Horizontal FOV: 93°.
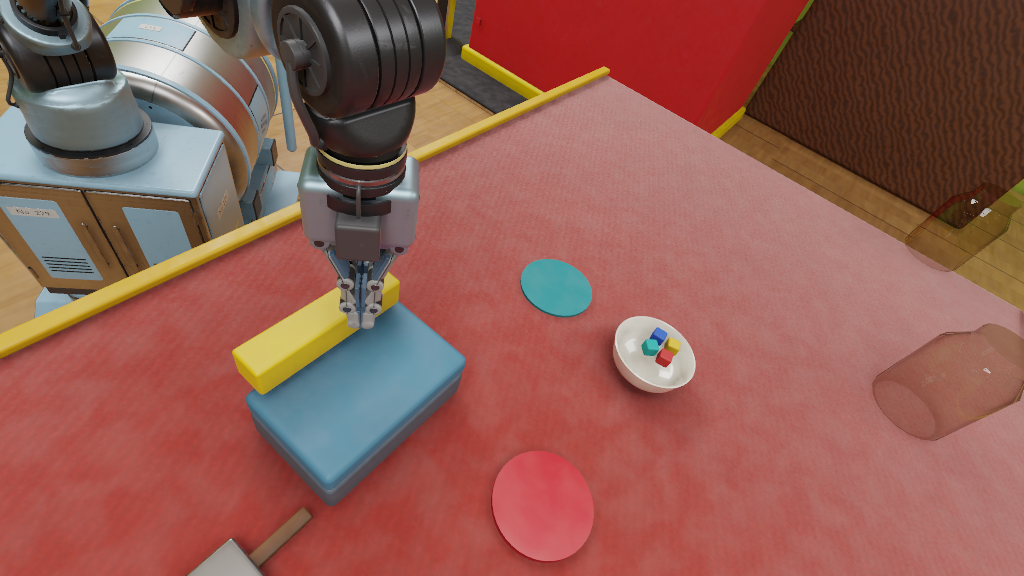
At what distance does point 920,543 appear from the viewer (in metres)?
0.641

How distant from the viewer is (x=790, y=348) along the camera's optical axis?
0.826 meters

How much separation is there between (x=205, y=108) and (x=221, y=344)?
795 millimetres

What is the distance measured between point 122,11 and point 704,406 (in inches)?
63.94

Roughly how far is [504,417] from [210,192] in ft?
2.842

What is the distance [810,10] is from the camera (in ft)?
9.477

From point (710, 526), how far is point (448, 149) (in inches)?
30.55

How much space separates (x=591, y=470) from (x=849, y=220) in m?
0.979

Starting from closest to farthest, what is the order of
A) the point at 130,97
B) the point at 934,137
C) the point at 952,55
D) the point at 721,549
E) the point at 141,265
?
the point at 721,549
the point at 130,97
the point at 141,265
the point at 952,55
the point at 934,137

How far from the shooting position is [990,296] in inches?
42.65

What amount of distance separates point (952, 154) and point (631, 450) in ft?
11.145

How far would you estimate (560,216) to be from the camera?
91.5 centimetres

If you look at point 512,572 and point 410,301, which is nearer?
point 512,572

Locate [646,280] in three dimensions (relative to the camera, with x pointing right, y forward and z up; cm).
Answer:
(23.6, 85.4, 1.3)

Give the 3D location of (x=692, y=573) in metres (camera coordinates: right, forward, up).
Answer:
(0.204, 0.550, -0.322)

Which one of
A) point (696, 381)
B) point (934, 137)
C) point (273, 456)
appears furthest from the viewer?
point (934, 137)

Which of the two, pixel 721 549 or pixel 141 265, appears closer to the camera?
pixel 721 549

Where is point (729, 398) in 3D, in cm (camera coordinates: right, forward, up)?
(32.4, 72.5, -16.5)

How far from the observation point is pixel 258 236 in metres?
0.711

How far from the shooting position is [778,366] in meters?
0.792

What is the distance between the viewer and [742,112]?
3185 mm

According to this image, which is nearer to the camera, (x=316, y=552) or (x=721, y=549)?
(x=316, y=552)

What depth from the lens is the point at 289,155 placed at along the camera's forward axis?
6.659ft
